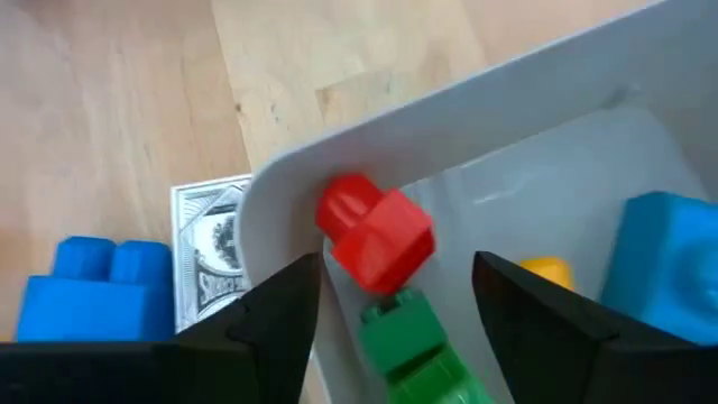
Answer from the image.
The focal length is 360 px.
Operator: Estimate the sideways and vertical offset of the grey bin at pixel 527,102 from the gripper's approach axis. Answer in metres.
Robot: It's 0.054 m right and 0.043 m up.
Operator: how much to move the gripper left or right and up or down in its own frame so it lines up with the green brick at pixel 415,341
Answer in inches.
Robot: You'd move 0.4 in right and 1.6 in down.
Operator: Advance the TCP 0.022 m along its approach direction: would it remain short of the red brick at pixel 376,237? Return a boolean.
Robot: False
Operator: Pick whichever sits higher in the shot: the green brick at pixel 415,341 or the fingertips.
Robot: The fingertips are higher in the shot.
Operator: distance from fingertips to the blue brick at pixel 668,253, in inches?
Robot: 4.1 in in a straight line.
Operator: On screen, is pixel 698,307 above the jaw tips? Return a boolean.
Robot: False.
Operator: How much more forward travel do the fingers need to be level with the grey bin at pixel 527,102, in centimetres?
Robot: The grey bin at pixel 527,102: 4.8 cm.
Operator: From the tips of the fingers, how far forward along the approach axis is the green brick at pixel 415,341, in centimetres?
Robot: 1.3 cm ahead.
